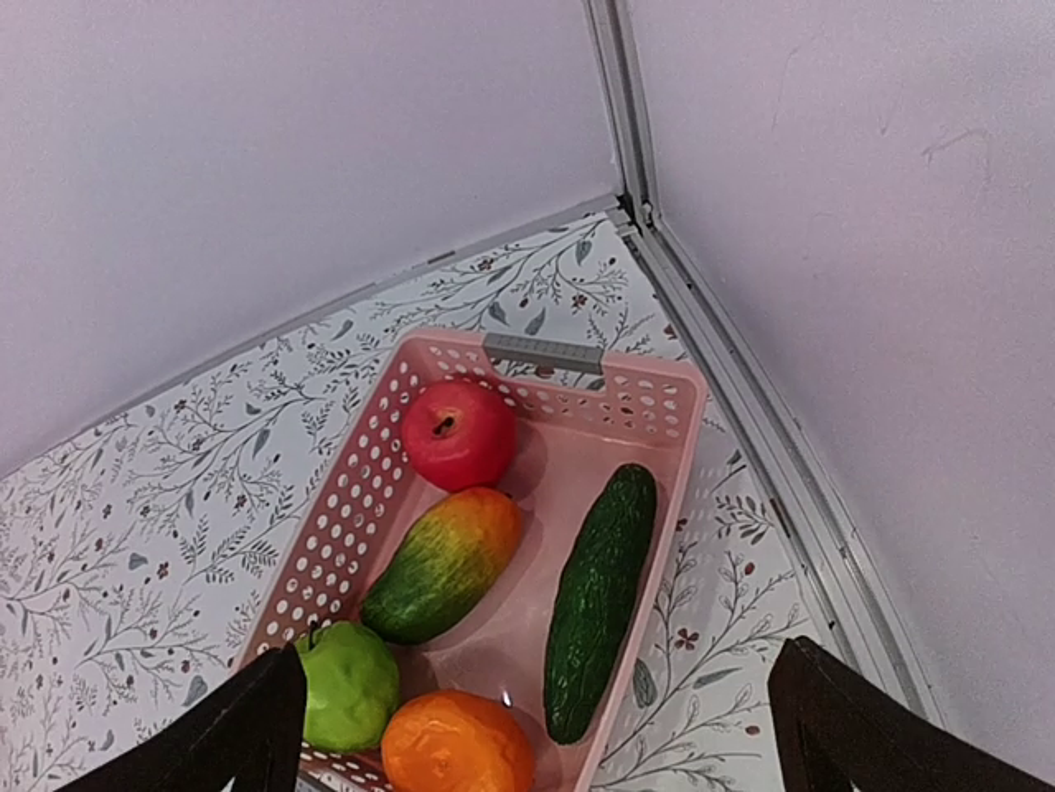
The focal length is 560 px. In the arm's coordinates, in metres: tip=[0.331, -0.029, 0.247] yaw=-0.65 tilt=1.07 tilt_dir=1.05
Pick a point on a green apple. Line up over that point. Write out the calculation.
Green apple: pixel (350, 667)
Going straight down, the gripper lands at: (622, 711)
Error right in the image ≈ -0.144 m
Error up in the image ≈ 0.025 m
Image right, in the arm's axes = (cos(yaw), sin(yaw)) = (cos(-0.65), sin(-0.65)) = (0.796, -0.605)
Image up, in the arm's axes = (-sin(yaw), cos(yaw)) = (0.605, 0.796)
Move = error right · image right + error up · image up = -0.144 · (0.796, -0.605) + 0.025 · (0.605, 0.796) = (-0.099, 0.107) m
Goal = tip + move = (0.331, -0.029) + (-0.099, 0.107) = (0.232, 0.078) m
Distance to move = √((-0.099)² + 0.107²) = 0.146 m
Lined up to begin with (within 0.02 m)? 0.146 ≥ 0.02, so no
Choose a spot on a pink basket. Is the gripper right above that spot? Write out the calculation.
Pink basket: pixel (643, 419)
Going straight down, the gripper lands at: (622, 711)
Error right in the image ≈ 0.024 m
Error up in the image ≈ 0.178 m
Image right, in the arm's axes = (cos(yaw), sin(yaw)) = (cos(-0.65), sin(-0.65)) = (0.796, -0.605)
Image up, in the arm's axes = (-sin(yaw), cos(yaw)) = (0.605, 0.796)
Move = error right · image right + error up · image up = 0.024 · (0.796, -0.605) + 0.178 · (0.605, 0.796) = (0.127, 0.127) m
Goal = tip + move = (0.331, -0.029) + (0.127, 0.127) = (0.458, 0.098) m
Distance to move = √(0.127² + 0.127²) = 0.180 m
Lined up (within 0.02 m)? 0.180 ≥ 0.02, so no
